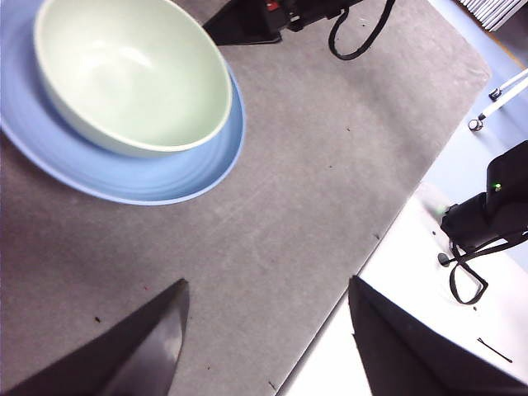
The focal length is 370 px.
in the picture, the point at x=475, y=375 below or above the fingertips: below
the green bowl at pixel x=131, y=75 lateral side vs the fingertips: left
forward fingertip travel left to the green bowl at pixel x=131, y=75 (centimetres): 25.1
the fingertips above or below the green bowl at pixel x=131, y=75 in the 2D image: below
